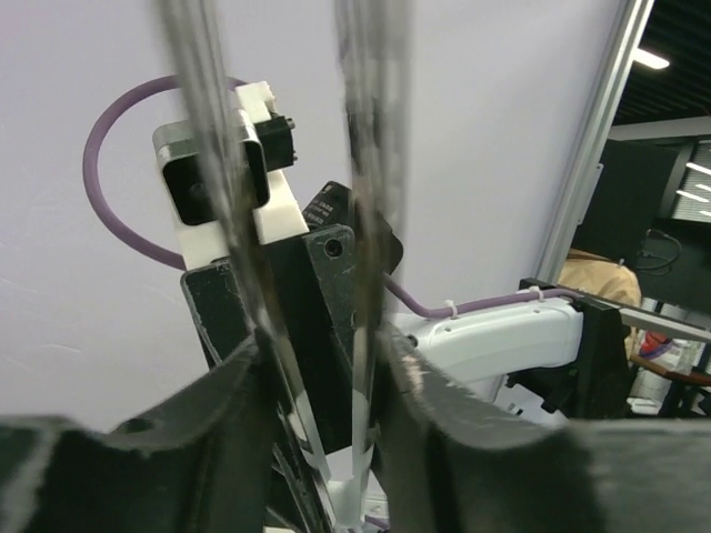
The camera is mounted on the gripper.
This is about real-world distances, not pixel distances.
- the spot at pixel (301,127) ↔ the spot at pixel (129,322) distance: 35.3 centimetres
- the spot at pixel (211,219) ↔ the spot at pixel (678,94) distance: 436.0 centimetres
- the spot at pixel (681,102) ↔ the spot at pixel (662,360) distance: 214.9 centimetres
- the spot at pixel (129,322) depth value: 63.6 centimetres
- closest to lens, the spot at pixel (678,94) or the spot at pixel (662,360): the spot at pixel (662,360)
